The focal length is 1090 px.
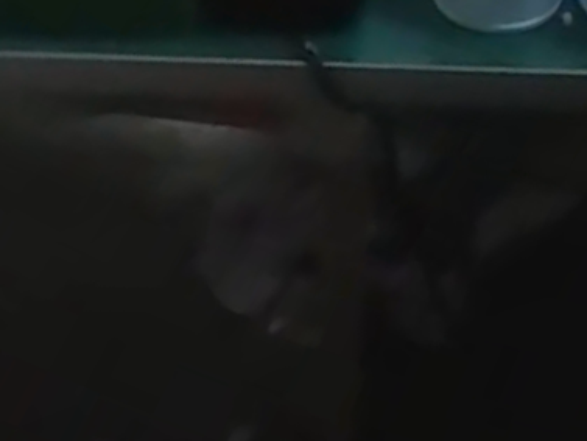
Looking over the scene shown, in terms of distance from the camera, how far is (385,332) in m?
1.31

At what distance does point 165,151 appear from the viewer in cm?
150.0

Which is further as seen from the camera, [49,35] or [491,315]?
[491,315]

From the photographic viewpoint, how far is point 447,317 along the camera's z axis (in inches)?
51.40

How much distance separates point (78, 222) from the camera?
160.1 cm

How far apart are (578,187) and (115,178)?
0.67 metres

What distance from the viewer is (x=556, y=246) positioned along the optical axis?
126.0 centimetres

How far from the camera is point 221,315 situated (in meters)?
1.28

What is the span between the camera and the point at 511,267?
1.29m

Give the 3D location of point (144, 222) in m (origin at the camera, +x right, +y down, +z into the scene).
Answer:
(-0.212, 0.002, 1.567)

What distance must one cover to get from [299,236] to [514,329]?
0.33 meters

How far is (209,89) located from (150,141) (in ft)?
2.45

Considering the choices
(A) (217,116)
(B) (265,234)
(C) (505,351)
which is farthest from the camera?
(B) (265,234)

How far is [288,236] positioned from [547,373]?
40.5cm

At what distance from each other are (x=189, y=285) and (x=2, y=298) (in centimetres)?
21.8

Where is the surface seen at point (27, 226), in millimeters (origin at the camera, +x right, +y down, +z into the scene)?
(-390, 9, 1626)

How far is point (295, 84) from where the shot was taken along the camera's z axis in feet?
1.50

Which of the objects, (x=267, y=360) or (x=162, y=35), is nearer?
(x=162, y=35)

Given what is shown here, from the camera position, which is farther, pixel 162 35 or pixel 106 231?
pixel 106 231

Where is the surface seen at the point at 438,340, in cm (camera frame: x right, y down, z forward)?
(17.4, 14.4, 129.7)

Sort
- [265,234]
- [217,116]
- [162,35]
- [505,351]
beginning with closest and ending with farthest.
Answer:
[162,35] → [217,116] → [505,351] → [265,234]

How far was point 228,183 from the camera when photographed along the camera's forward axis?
4.829 feet

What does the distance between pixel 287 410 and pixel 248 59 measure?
2.740 feet
